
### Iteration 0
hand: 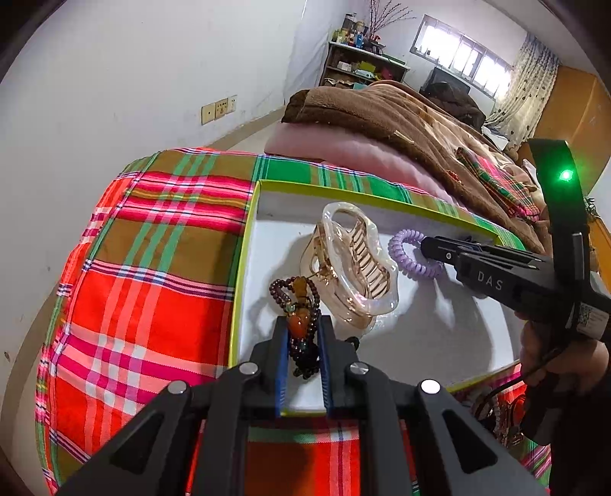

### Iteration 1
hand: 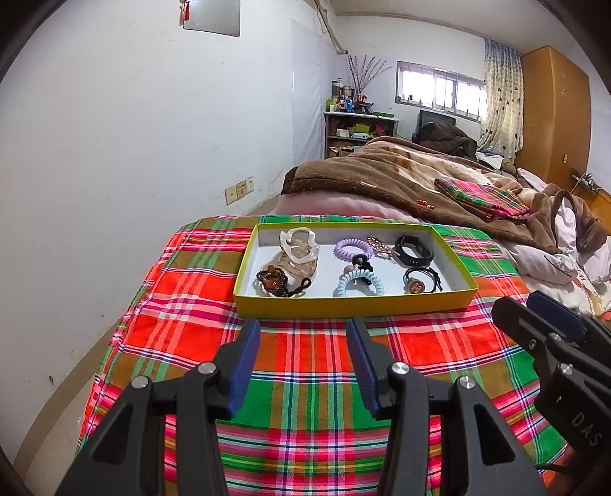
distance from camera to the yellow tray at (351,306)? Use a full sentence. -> The estimated depth of the yellow tray at (351,306) from the camera is 0.227 m.
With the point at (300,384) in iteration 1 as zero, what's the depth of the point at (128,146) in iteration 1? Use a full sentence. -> Along the optical axis, the point at (128,146) in iteration 1 is offset behind the point at (300,384) in iteration 1 by 0.414 m.
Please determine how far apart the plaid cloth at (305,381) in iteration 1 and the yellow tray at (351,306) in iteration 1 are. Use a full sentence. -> A string stretched from the plaid cloth at (305,381) in iteration 1 to the yellow tray at (351,306) in iteration 1 would measure 0.087 m.
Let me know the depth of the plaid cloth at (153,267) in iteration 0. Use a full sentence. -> The photo places the plaid cloth at (153,267) in iteration 0 at a depth of 0.139 m.
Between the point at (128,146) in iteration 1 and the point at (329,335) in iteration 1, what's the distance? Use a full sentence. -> The actual distance between the point at (128,146) in iteration 1 and the point at (329,335) in iteration 1 is close to 0.895 m.
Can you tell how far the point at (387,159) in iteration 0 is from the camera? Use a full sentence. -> The camera sees the point at (387,159) in iteration 0 at a depth of 0.354 m.
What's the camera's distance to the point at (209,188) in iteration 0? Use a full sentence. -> The point at (209,188) in iteration 0 lies at roughly 0.195 m from the camera.
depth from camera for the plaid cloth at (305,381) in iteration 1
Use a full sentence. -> The distance between the lens and the plaid cloth at (305,381) in iteration 1 is 0.183 m.
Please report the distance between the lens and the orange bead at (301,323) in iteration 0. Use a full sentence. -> The orange bead at (301,323) in iteration 0 appears at a camera distance of 0.117 m.
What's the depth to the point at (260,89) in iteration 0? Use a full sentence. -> Seen from the camera, the point at (260,89) in iteration 0 lies at a depth of 1.076 m.
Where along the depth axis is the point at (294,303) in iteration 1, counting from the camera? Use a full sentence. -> The camera sees the point at (294,303) in iteration 1 at a depth of 0.223 m.
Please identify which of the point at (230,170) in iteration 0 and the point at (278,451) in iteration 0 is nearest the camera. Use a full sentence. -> For the point at (230,170) in iteration 0 versus the point at (278,451) in iteration 0, closer to the camera is the point at (278,451) in iteration 0.
